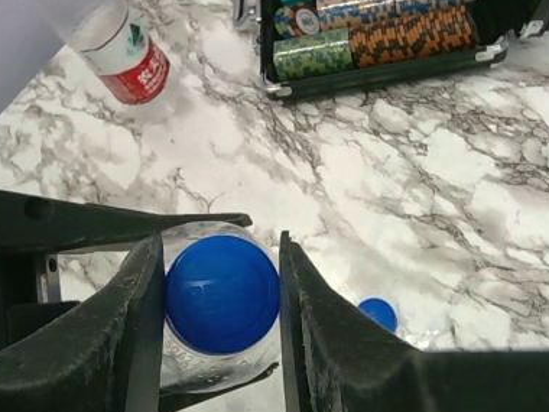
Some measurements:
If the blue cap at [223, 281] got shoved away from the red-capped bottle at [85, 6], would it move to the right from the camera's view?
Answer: yes
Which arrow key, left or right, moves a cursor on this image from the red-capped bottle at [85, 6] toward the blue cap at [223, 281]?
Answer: right
